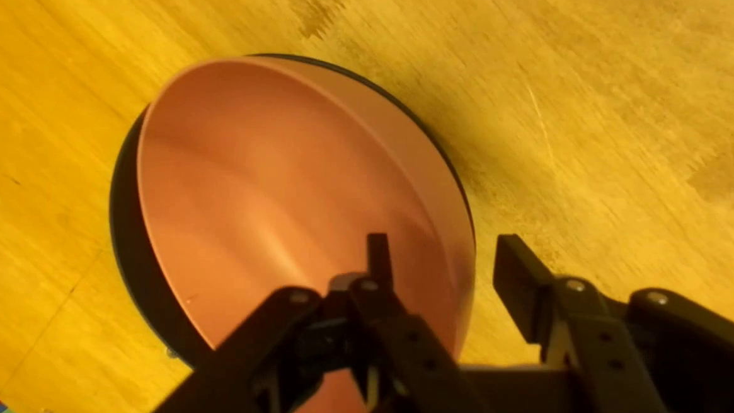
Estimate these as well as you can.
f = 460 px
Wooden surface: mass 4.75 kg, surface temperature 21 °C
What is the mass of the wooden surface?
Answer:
4.75 kg
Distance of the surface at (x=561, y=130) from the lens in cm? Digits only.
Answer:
25.4
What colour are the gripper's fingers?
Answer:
The gripper's fingers are black.
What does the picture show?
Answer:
A pinkish-orange bowl sits tilted inside a black bowl on a wooden surface, with a dark gripper in front.
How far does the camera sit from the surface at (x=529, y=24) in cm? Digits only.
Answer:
24.1
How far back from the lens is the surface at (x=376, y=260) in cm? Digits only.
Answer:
14.3
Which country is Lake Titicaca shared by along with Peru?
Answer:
Bolivia
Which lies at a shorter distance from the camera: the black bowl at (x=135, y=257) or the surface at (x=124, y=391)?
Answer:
black bowl at (x=135, y=257)
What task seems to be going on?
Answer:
Stacking or unstacking bowls
